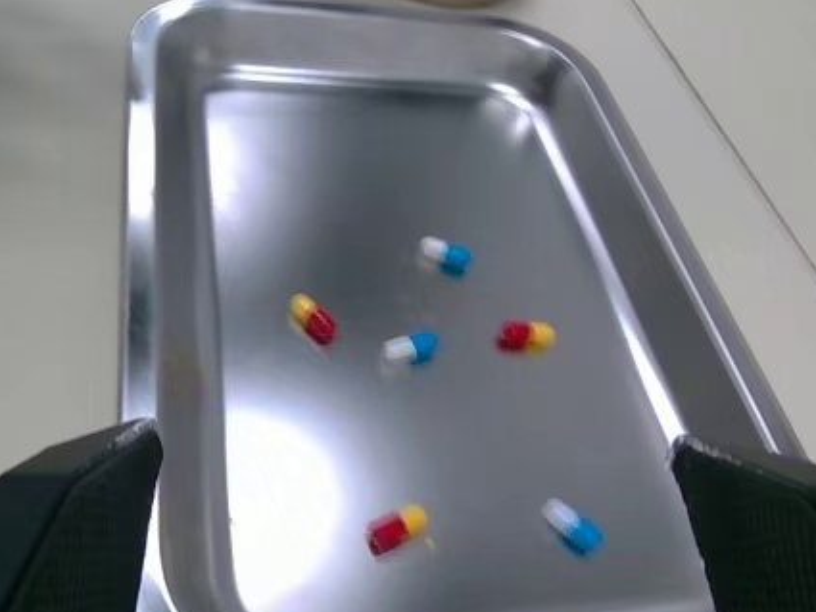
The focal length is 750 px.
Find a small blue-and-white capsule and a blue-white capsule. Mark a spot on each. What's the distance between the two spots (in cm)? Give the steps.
Small blue-and-white capsule: pixel (582, 534), depth ~ 23.2 cm
Blue-white capsule: pixel (411, 348), depth ~ 26.1 cm
Gap across the image ~ 7.9 cm
Depth gap = 26.1 - 23.2 = 2.9 cm
Total distance = sqrt(gap across the image**2 + depth gap**2) = sqrt(7.9**2 + 2.9**2) = 8.4 cm
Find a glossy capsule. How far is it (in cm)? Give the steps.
Pixel: (310, 317)
Edges: (292, 298), (333, 339)
Apparent size = sqrt((333 - 292)**2 + (339 - 298)**2) = 58 px
Actual size ~ 2.1 cm
Distance = focal length * actual size / apparent size = 750 * 2.1 / 58 = 27.2 cm
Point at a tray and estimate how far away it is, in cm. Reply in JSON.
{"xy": [310, 137], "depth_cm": 31.6}
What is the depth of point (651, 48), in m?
0.408
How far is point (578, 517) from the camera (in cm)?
23.7
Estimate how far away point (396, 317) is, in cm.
27.1
